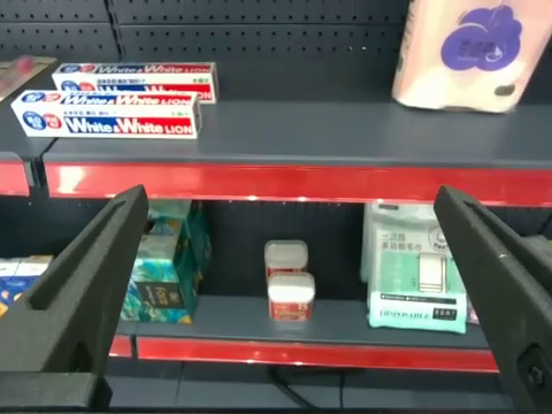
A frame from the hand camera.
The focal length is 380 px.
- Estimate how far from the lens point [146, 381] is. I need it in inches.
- Point [146, 381] sits about 40.1 in away.
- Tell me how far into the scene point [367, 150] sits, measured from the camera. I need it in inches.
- Roughly 16.6 in.
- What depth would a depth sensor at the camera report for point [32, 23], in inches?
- Its depth is about 25.2 in.
